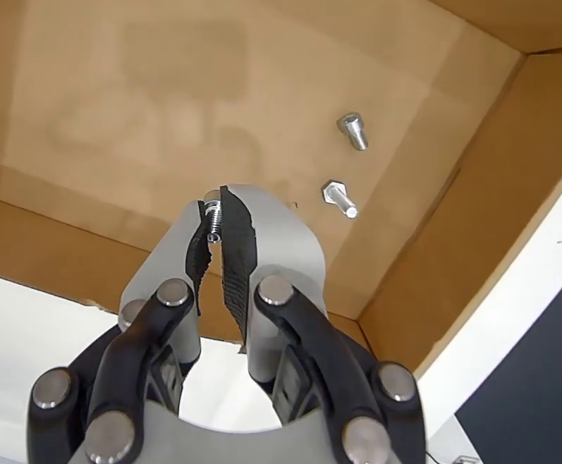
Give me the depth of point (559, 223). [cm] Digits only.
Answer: 25.0
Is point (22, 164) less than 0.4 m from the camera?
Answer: Yes
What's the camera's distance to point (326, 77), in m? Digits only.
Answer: 0.188
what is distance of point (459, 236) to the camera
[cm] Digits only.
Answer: 20.2
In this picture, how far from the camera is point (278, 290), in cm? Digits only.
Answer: 8.7
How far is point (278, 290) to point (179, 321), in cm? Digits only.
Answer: 2.6
